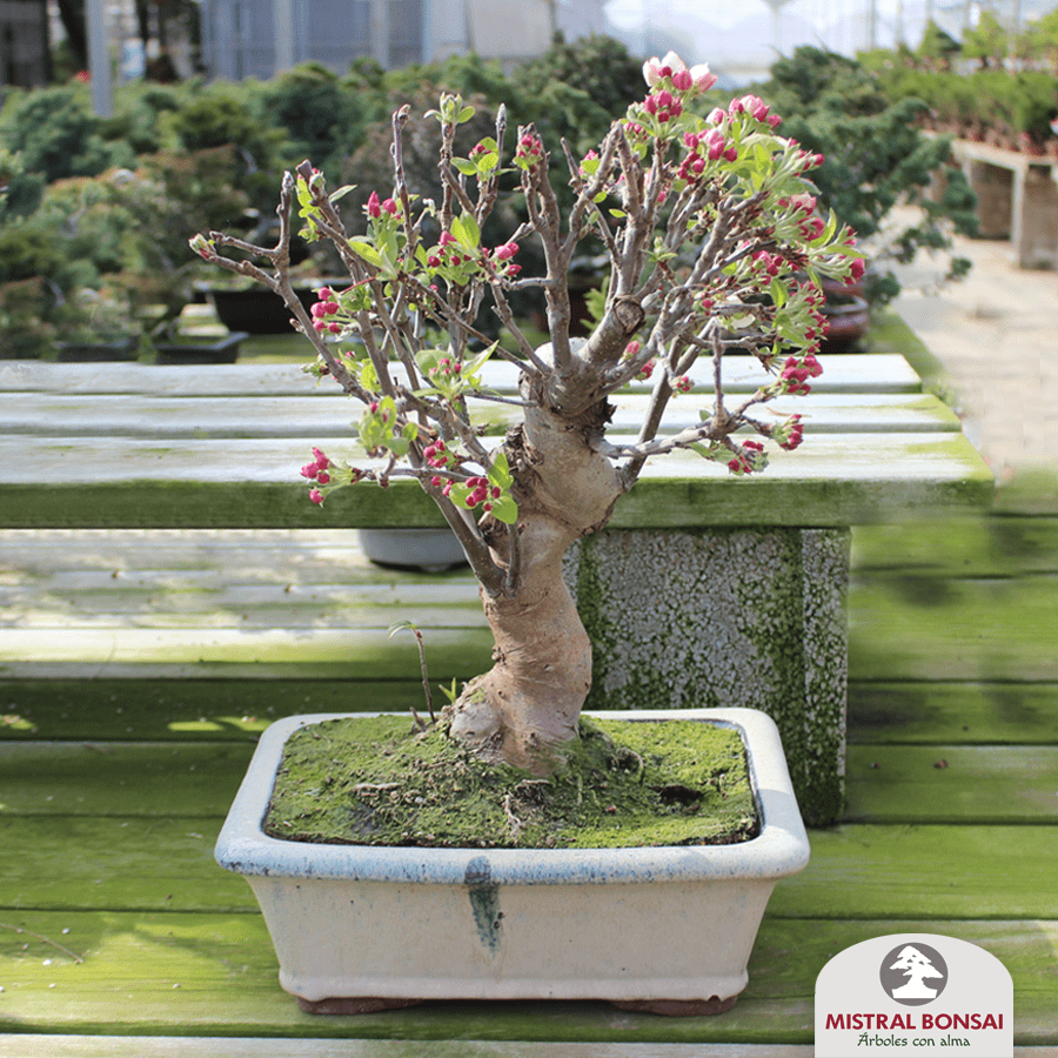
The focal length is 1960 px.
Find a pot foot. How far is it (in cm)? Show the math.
Position in the image: (353, 1004)
Endpoints: (299, 1005), (422, 1000)
Size in pixels = √((422 − 299)² + (1005 − 1000)²) = 123 px
True size ≈ 6.8 cm
Distance from the camera = focal length × true size ÷ size in pixels = 1960 × 6.8 ÷ 123 = 108.4 cm
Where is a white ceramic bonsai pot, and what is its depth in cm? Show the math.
Position in the image: (517, 902)
Endpoints: (263, 911), (804, 864)
Size in pixels = √((804 − 263)² + (911 − 864)²) = 543 px
True size ≈ 28.8 cm
Distance from the camera = focal length × true size ÷ size in pixels = 1960 × 28.8 ÷ 543 = 104.0 cm
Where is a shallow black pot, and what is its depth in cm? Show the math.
Position in the image: (258, 309)
Endpoints: (215, 308), (310, 307)
Size in pixels = √((310 − 215)² + (308 − 307)²) = 95 px
True size ≈ 14.4 cm
Distance from the camera = focal length × true size ÷ size in pixels = 1960 × 14.4 ÷ 95 = 297.1 cm
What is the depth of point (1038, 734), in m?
1.381
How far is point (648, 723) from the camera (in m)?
1.166
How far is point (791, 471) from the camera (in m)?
1.189
